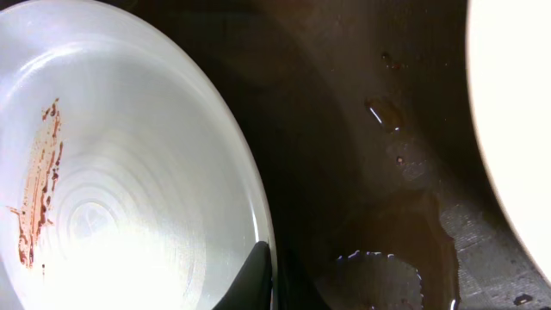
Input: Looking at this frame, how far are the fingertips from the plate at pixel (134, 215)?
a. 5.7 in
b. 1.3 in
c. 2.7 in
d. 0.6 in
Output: c.
